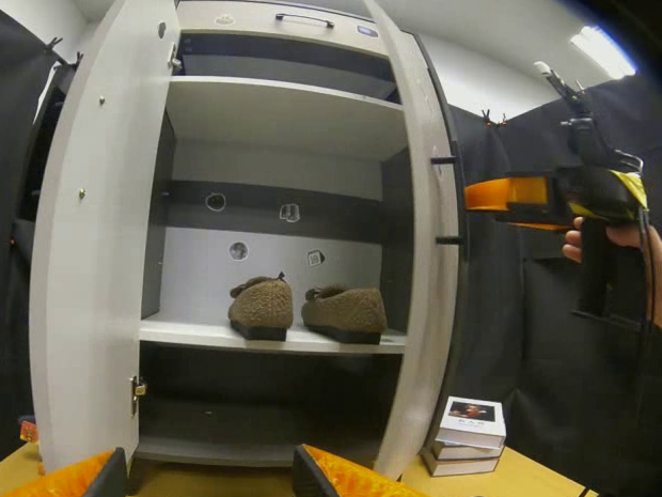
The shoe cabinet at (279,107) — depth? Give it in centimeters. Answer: 55.5 cm
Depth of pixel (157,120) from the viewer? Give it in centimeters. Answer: 40.5 cm
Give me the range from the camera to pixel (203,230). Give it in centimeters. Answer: 66.8 cm
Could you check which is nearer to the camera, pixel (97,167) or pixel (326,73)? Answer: pixel (97,167)
